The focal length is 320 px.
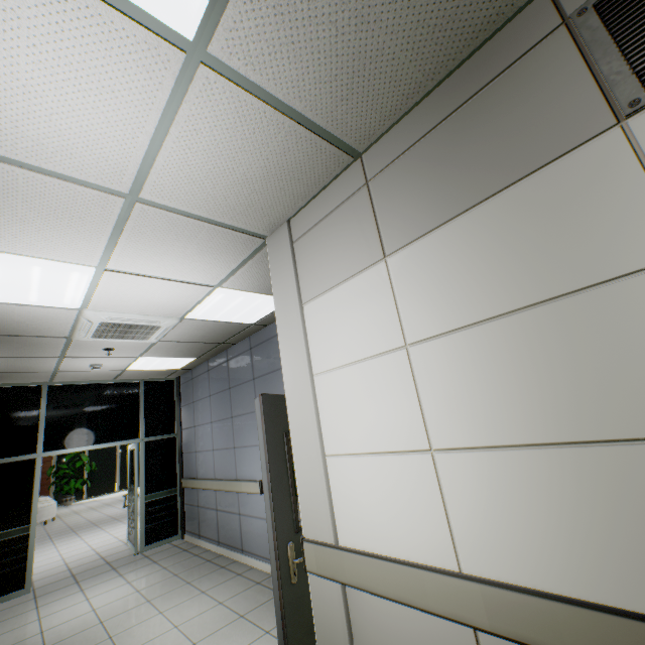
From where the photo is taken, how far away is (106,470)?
54.4ft

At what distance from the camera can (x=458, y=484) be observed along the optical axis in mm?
1386

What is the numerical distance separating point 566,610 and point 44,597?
6890 millimetres

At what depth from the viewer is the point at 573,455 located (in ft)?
3.63

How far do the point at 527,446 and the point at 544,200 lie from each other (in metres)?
0.94

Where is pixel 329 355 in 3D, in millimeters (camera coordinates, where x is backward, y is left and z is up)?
(-2033, -41, -206)

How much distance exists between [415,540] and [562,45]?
215 cm

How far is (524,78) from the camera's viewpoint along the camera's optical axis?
1317mm

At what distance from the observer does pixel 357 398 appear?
184cm

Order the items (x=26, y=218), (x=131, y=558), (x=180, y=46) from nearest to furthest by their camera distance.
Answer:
1. (x=180, y=46)
2. (x=26, y=218)
3. (x=131, y=558)

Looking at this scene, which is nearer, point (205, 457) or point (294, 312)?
point (294, 312)

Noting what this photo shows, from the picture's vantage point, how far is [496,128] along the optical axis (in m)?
1.38

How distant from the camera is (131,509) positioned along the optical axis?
21.8 ft

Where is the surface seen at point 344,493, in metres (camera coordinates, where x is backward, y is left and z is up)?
(-1.85, -0.12, -0.98)

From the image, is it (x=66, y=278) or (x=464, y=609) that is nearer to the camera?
(x=464, y=609)

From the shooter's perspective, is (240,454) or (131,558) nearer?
(240,454)

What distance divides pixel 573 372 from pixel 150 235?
258 cm

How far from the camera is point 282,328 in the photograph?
7.77 ft

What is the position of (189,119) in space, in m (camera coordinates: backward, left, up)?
(-1.55, 0.64, 0.98)

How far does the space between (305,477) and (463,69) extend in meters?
2.37

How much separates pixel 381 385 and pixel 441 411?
0.35 meters

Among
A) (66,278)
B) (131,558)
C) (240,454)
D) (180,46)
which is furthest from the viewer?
(131,558)

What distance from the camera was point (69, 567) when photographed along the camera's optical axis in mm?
5895
